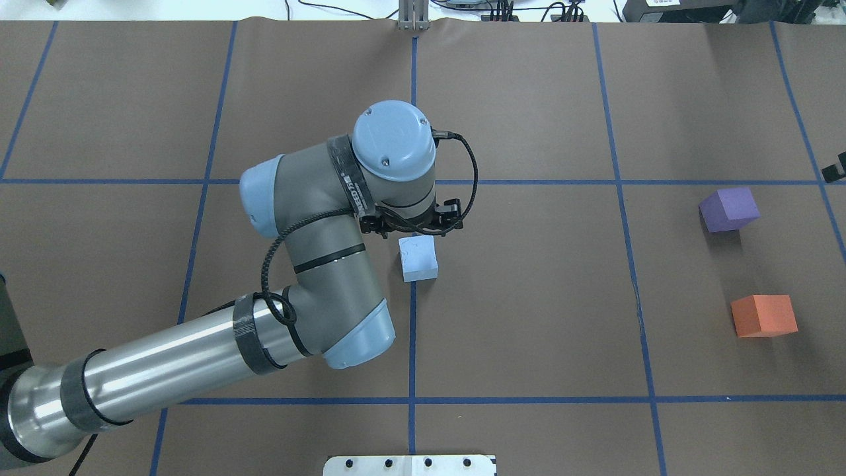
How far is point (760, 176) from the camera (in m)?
0.907
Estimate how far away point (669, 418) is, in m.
0.753
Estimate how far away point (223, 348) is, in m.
0.437
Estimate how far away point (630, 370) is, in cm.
78.0
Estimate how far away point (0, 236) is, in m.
0.846
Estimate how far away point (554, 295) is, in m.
0.823
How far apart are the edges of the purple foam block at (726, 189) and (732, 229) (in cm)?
7.4
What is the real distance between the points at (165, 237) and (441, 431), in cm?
60.4
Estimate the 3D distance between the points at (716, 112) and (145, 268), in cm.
116.3
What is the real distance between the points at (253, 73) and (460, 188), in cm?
50.7
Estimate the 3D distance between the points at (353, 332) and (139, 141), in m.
0.756
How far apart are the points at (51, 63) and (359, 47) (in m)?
0.654
